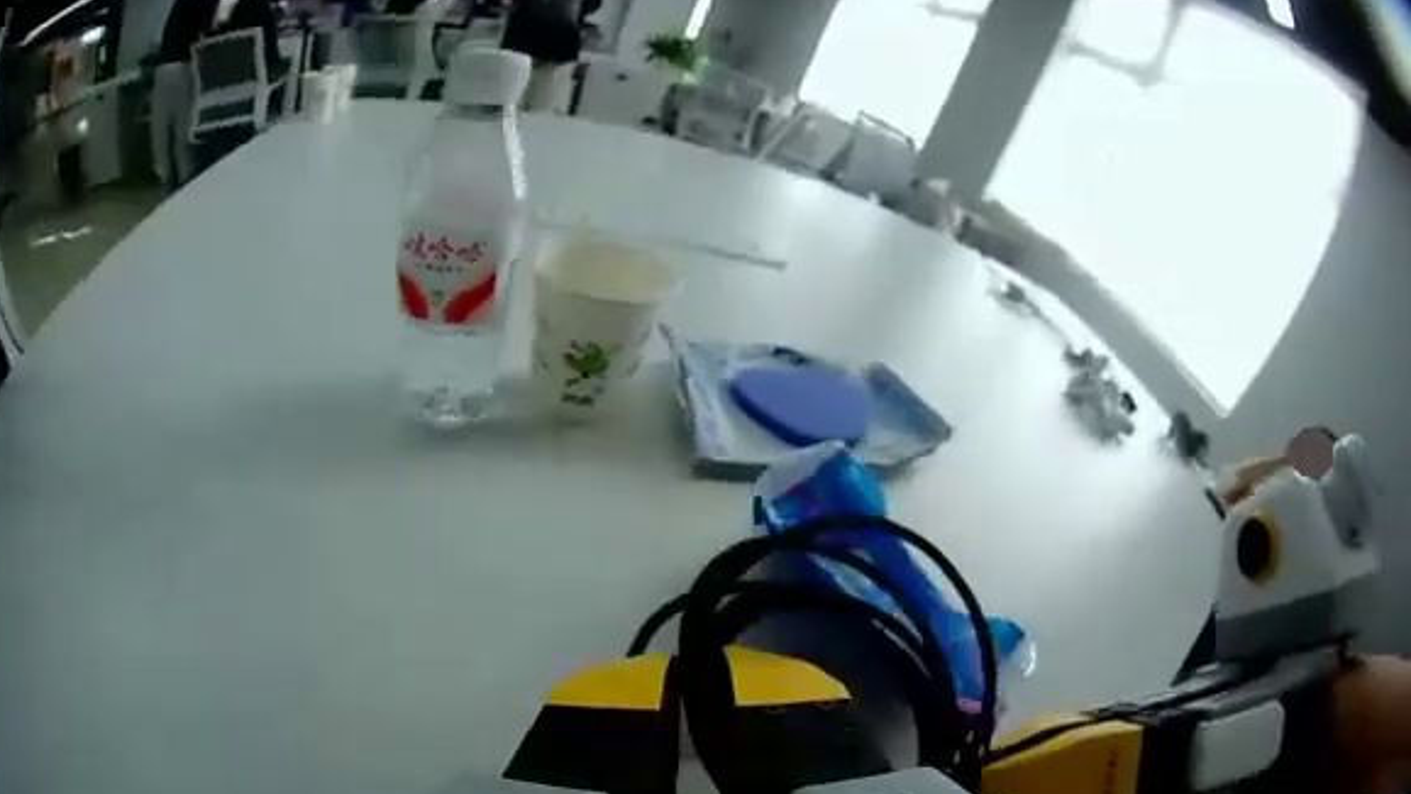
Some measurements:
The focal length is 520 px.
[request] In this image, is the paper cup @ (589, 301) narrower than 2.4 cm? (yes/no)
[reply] no
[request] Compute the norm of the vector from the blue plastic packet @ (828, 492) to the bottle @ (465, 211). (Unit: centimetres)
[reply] 17.8 cm
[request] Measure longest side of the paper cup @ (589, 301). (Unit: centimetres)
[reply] 9.6 cm
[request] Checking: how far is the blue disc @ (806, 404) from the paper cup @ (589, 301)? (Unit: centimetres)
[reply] 18.1 cm
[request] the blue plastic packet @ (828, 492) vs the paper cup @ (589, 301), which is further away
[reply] the paper cup
